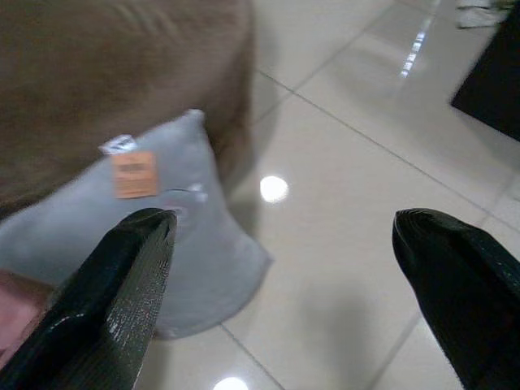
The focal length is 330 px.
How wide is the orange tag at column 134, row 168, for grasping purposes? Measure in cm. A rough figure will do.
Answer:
about 4 centimetres
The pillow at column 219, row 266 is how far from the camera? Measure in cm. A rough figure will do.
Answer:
about 49 centimetres
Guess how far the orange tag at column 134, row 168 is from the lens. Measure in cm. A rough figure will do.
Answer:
about 35 centimetres
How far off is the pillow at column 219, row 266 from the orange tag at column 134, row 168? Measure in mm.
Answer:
about 208 millimetres
